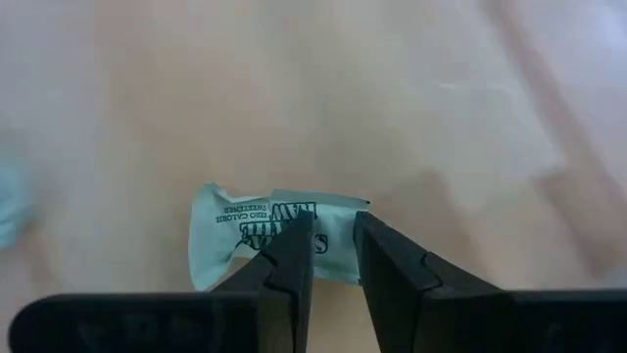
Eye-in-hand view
Along the camera's viewing axis, the surface at (344,321) is 11 centimetres out.
The vector from the surface at (596,139) to the surface at (408,18) has a length of 8 centimetres.
Going straight from the surface at (535,59) to the surface at (565,198) covers 5 centimetres.
Seen from the camera, the surface at (535,59) lies at a depth of 11 centimetres.
The surface at (596,139) appears at a camera distance of 11 centimetres.
The range from the camera to the surface at (565,198) is 11 centimetres.
The surface at (468,43) is at a depth of 11 centimetres.
